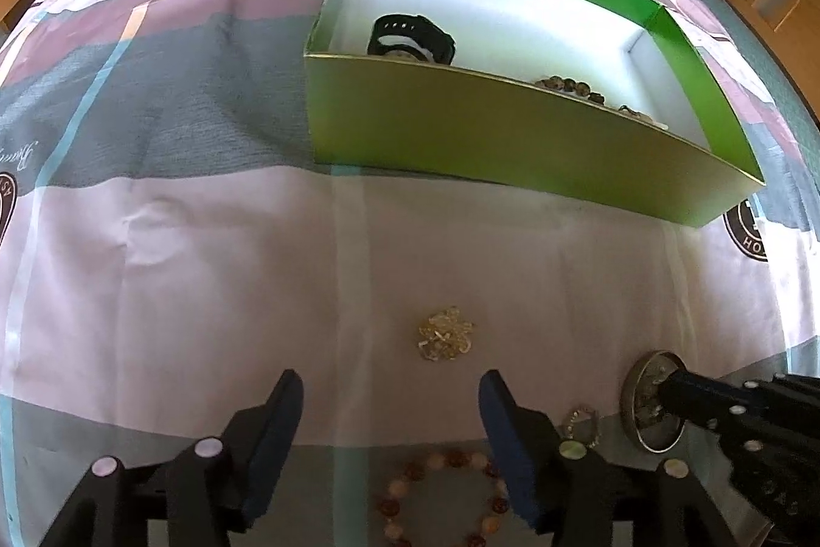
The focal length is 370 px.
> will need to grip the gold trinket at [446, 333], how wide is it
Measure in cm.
2.6 cm or so.
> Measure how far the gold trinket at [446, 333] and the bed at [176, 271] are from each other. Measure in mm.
126 mm
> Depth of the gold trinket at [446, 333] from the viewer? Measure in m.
0.151 m, roughly.
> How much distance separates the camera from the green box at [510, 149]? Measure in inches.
Its depth is about 6.3 in.
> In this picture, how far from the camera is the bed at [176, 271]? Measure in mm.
It's about 155 mm away.
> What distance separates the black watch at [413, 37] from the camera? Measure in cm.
Its depth is about 21.4 cm.
